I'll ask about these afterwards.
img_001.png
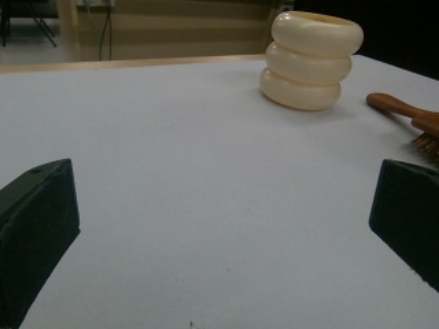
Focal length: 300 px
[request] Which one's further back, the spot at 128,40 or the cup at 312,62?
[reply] The spot at 128,40 lies farther out.
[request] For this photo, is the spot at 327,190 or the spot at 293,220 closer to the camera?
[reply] Looks like the spot at 293,220.
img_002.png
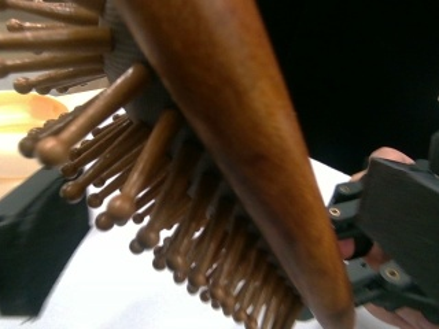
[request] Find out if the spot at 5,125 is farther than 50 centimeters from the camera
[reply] no
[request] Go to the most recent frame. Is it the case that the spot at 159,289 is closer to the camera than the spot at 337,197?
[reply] no
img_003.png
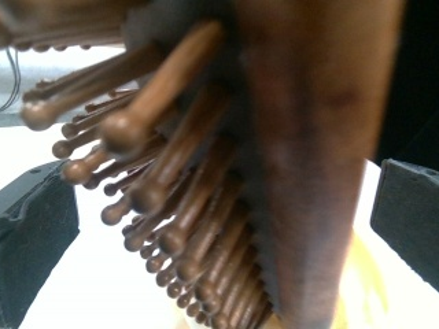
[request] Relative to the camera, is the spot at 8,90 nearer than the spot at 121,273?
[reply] no
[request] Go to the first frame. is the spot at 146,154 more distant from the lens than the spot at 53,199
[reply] yes
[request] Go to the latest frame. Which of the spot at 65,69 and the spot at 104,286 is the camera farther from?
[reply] That would be the spot at 65,69.
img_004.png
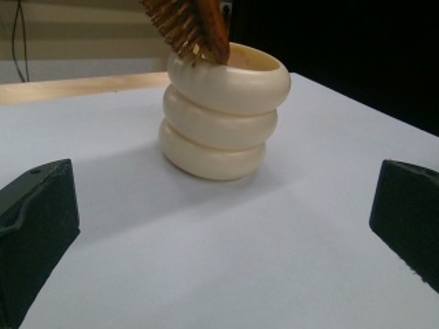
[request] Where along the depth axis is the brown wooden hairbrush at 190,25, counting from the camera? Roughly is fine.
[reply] 19 centimeters.
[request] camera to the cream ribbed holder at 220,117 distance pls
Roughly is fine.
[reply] Approximately 23 centimeters.
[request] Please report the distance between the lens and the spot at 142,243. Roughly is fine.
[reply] I'd estimate 19 centimeters.
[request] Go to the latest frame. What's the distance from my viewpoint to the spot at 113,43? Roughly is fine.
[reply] 141 centimeters from the camera.
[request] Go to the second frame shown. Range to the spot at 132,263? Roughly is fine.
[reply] Close to 25 centimeters.
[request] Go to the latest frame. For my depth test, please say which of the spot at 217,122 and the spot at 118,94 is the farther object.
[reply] The spot at 118,94, by depth.
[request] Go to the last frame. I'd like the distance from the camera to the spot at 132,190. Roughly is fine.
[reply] I'd estimate 23 centimeters.
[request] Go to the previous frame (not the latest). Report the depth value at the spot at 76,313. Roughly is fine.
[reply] That's 17 centimeters.
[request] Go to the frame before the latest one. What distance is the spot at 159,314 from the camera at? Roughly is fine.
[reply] Its depth is about 18 centimeters.
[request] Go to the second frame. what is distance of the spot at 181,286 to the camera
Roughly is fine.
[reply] About 24 centimeters.
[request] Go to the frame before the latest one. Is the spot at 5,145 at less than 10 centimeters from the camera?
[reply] no
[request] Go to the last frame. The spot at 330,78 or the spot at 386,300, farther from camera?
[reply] Farther: the spot at 330,78
